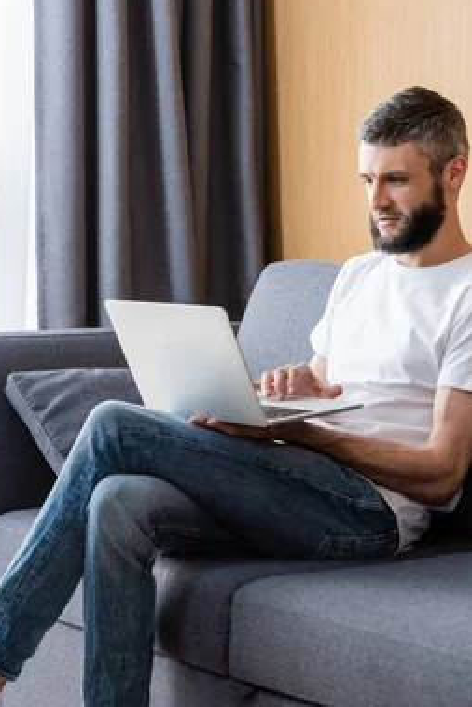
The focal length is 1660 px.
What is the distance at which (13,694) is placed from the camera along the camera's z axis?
118 inches

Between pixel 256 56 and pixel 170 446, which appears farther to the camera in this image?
pixel 256 56

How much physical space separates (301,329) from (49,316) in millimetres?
822

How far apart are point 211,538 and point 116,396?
1.82ft

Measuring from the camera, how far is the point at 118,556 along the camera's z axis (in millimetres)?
2431

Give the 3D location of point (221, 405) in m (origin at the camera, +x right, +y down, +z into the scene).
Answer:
(-0.02, 0.08, 2.55)

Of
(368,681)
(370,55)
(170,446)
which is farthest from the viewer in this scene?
(370,55)

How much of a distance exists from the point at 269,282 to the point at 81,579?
998 mm

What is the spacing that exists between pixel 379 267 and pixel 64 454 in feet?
2.13

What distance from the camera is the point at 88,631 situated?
7.98 feet

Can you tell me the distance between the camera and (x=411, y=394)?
8.84 feet

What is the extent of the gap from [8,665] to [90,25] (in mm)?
1842

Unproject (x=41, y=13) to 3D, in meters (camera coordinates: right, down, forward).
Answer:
(-0.44, -0.78, 3.79)

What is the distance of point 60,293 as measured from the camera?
3785 mm

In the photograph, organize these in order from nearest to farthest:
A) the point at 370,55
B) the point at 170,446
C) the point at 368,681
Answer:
1. the point at 368,681
2. the point at 170,446
3. the point at 370,55

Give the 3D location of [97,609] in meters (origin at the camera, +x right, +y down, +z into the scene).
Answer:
(-0.20, 0.38, 2.42)

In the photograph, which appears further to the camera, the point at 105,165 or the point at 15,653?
the point at 105,165

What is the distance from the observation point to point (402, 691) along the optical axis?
2.08 m

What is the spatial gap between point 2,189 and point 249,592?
1725 mm

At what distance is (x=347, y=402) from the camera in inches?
99.9

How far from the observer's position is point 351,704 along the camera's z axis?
2171mm

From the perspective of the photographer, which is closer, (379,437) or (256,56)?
(379,437)

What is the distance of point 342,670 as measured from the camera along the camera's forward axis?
2.18 metres
